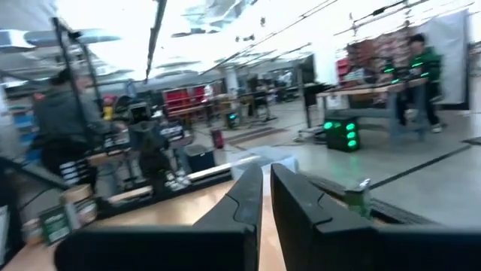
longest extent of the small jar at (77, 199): 10.2 cm
